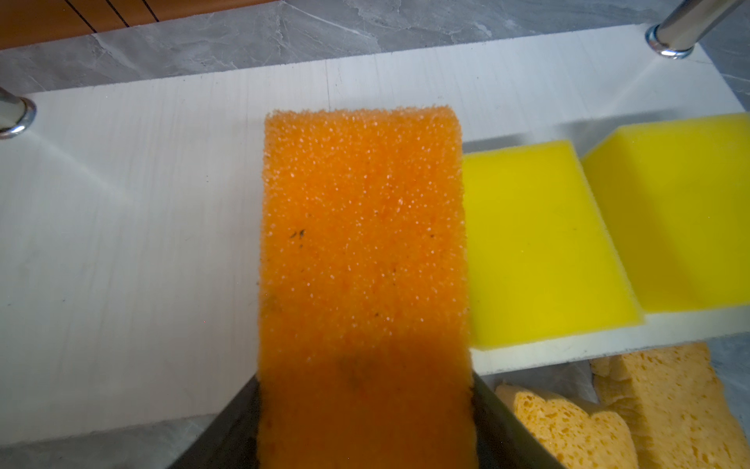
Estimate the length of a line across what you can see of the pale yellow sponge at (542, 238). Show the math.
Real span ≈ 8.4 cm
Edges: (528, 146), (558, 336)
Span in the image = sqrt((558 - 528)^2 + (336 - 146)^2) = 192 px
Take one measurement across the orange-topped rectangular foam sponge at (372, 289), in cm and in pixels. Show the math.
Real span ≈ 6.4 cm
Edges: (259, 293), (466, 287)
Span in the image = sqrt((466 - 259)^2 + (293 - 287)^2) = 207 px
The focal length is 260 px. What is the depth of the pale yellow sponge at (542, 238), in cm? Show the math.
Depth = focal length * real span / span in the image = 260 * 8.4 / 192 = 11.4 cm
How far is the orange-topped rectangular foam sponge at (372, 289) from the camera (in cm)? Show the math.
Depth = focal length * real span / span in the image = 260 * 6.4 / 207 = 8.0 cm
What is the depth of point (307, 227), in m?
0.085
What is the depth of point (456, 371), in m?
0.078
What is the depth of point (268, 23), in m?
0.293
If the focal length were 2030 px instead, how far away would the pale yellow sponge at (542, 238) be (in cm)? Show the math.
Depth = focal length * real span / span in the image = 2030 * 8.4 / 192 = 88.8 cm
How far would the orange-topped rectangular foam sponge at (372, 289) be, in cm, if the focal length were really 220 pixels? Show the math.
Depth = focal length * real span / span in the image = 220 * 6.4 / 207 = 6.8 cm
